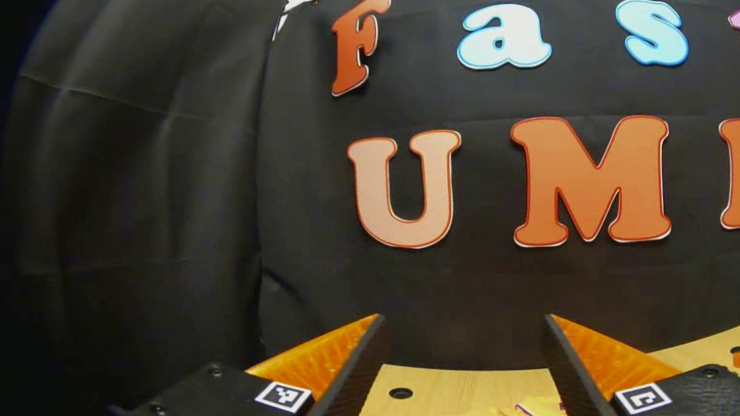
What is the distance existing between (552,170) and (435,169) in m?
0.26

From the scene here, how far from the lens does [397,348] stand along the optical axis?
80.3 centimetres

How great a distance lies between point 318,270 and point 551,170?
676 millimetres

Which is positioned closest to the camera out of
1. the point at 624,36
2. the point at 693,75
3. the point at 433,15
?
the point at 693,75

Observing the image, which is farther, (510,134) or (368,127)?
(368,127)

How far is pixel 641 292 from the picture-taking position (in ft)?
1.55

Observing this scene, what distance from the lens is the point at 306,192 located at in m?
0.89

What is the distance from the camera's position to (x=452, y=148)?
673 millimetres

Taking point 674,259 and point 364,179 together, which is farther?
point 364,179

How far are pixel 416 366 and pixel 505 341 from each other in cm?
27.4

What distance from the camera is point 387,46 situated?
75.7cm

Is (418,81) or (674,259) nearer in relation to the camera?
(674,259)

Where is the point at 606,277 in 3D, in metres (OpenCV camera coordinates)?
(0.506, 0.194, 0.530)

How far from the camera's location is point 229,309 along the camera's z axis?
2.586 ft

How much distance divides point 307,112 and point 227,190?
1.133ft

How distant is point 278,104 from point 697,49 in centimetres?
119.8

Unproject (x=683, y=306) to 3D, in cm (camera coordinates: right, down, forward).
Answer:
(65.1, 28.1, 39.1)

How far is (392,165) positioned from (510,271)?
0.40 m

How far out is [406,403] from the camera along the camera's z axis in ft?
1.97

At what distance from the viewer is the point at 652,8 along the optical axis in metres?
0.37

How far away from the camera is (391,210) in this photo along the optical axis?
2.518ft

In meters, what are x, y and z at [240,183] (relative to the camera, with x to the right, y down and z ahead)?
(-0.395, -0.074, 0.884)

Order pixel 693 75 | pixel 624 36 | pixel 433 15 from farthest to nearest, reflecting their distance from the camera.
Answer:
1. pixel 433 15
2. pixel 624 36
3. pixel 693 75
